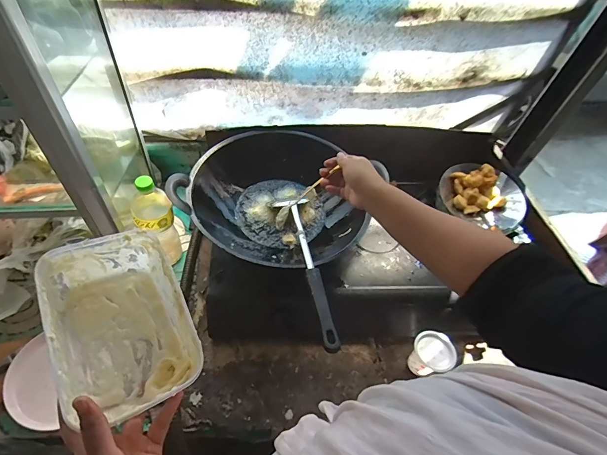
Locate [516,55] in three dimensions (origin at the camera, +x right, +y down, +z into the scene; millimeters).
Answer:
(436, -356, 763)

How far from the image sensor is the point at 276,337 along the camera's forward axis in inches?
26.12

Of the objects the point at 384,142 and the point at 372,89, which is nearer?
the point at 372,89

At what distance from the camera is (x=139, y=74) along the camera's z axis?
684mm

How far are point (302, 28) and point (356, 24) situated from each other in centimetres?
9.9

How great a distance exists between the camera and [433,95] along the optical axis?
814 millimetres

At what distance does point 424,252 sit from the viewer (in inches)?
19.75

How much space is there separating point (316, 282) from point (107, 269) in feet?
1.00

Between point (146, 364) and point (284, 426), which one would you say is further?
point (284, 426)

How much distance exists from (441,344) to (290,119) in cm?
57.4

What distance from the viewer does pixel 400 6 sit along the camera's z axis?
2.092 ft

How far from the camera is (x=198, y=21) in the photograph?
2.069 feet

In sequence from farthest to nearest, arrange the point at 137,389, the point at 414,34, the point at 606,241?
1. the point at 606,241
2. the point at 414,34
3. the point at 137,389

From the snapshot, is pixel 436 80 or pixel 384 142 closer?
pixel 436 80

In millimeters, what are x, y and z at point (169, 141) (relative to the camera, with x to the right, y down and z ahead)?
(-332, -212, 839)

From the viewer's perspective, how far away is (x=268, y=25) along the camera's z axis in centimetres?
64.4

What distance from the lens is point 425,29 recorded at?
68.4 centimetres

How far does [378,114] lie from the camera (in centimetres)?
82.2

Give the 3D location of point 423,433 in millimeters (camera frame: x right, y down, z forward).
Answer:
(80, 141, 246)

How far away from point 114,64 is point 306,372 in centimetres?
68.8

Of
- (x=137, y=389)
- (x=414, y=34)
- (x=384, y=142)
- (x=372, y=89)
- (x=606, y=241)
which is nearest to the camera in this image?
(x=137, y=389)

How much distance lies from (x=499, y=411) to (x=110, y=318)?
0.42 metres

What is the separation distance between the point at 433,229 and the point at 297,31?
0.44 meters
